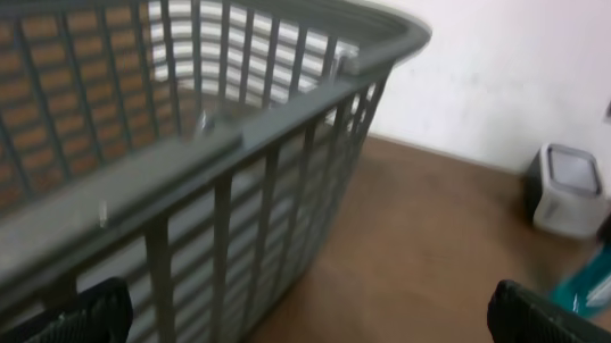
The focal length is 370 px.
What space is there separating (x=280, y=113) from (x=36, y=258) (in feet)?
0.34

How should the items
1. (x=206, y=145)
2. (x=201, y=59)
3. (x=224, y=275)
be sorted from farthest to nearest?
(x=201, y=59), (x=224, y=275), (x=206, y=145)

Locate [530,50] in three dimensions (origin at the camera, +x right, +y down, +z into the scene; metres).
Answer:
(0.346, -0.186, 0.559)

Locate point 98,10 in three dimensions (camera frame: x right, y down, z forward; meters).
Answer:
(-0.193, -0.150, 0.341)

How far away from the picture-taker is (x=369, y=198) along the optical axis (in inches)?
21.79

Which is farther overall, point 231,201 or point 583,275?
point 583,275

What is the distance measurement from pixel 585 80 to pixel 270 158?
594mm

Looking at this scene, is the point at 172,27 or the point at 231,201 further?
the point at 172,27

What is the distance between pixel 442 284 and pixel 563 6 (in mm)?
433

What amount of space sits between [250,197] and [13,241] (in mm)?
114

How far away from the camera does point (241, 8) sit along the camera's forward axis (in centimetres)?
39.6

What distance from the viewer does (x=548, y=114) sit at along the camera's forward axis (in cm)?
59.8

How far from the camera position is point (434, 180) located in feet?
2.02

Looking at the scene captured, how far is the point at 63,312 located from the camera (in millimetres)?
73

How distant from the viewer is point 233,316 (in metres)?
0.27

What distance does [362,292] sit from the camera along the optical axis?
41.4 cm

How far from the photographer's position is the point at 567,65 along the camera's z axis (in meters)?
0.55
